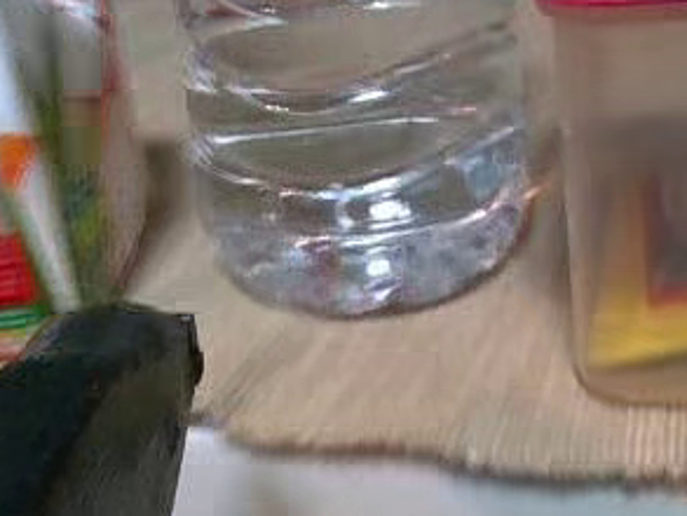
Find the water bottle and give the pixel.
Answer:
(359, 66)

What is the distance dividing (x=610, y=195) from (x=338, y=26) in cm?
5.2

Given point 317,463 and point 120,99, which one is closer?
point 317,463

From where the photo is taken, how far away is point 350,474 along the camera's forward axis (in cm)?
13.9

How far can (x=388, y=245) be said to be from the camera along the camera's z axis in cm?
16.5

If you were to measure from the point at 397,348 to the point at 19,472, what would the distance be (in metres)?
0.095

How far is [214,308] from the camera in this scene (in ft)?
0.572

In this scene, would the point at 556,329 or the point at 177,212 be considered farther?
the point at 177,212

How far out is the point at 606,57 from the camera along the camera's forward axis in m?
0.114

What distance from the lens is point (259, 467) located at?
0.144 m

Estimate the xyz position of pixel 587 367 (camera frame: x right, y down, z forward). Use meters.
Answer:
(0.036, 0.016, 0.138)

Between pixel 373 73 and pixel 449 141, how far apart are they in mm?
18

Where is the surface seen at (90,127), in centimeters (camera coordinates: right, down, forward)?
(-4.5, -2.4, 17.7)

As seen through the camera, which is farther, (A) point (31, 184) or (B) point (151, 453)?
(A) point (31, 184)

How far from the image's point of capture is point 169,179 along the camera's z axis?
0.227 meters

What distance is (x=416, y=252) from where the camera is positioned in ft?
0.545

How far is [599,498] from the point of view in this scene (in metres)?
0.126
